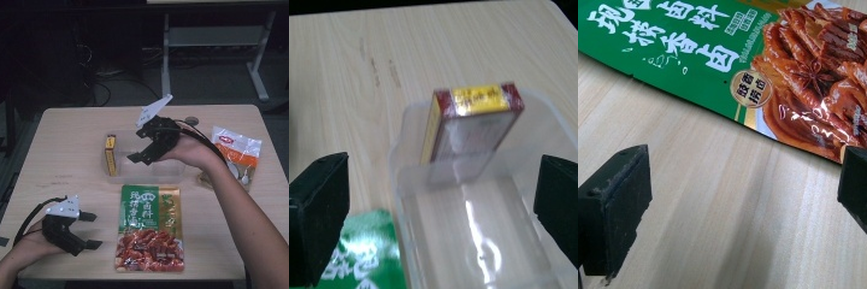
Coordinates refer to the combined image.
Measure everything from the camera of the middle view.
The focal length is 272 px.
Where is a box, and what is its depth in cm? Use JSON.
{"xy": [472, 127], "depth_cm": 19.0}
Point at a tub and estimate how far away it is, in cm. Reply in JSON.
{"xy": [482, 248], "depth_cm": 25.5}
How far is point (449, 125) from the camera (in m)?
0.183
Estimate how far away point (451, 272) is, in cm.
24.2
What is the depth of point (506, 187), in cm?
28.9
